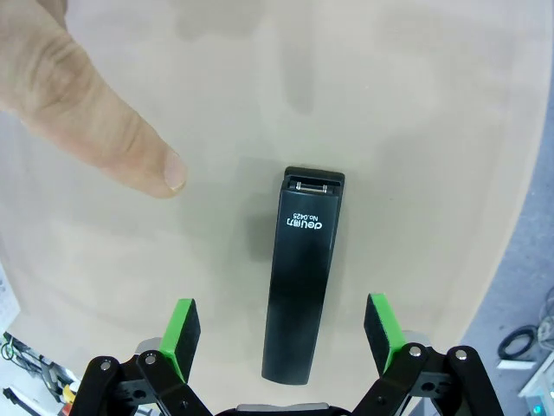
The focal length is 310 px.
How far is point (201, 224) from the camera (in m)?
0.20
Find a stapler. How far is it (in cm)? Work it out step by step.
Position in the image: (303, 277)
Edge pixels: (271, 272), (327, 280)
Size in pixels = √((327 − 271)² + (280 − 272)²) = 57 px
Physical size ≈ 2.7 cm
Distance from the camera = focal length × physical size / size in pixels = 310 × 2.7 / 57 = 14.7 cm
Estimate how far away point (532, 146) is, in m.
0.14
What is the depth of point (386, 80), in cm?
14.1
